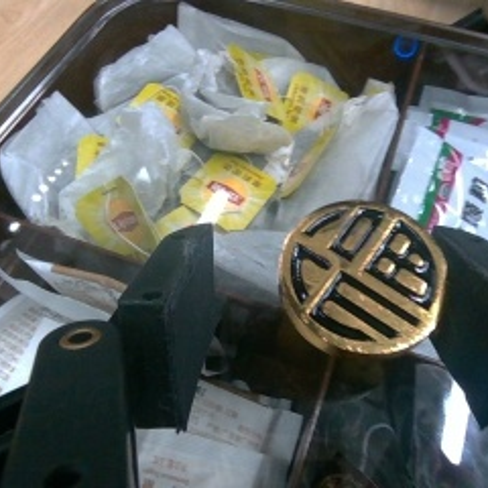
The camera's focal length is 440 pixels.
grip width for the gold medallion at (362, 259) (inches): 1.1
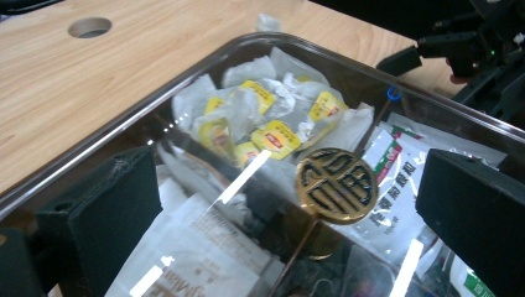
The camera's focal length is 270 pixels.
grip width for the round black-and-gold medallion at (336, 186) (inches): 1.3
